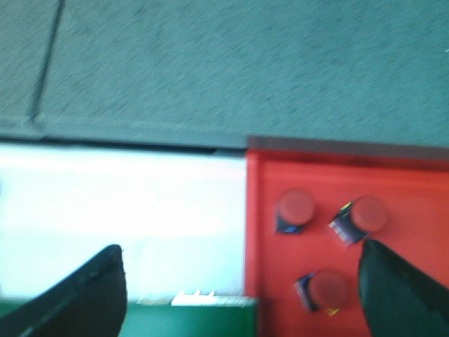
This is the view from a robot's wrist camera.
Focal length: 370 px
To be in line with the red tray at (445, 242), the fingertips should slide 23.7 cm to the right.
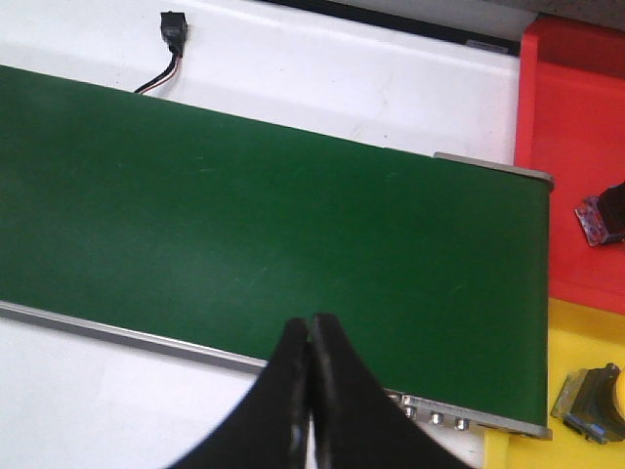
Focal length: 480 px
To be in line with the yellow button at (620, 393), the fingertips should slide 15.9 cm to the right.
